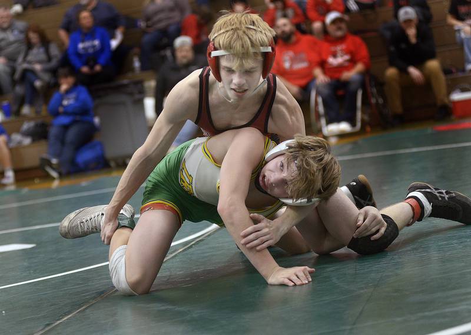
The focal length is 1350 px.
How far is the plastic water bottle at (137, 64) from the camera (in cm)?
1968.8
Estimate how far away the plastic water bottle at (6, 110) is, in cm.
2037.0
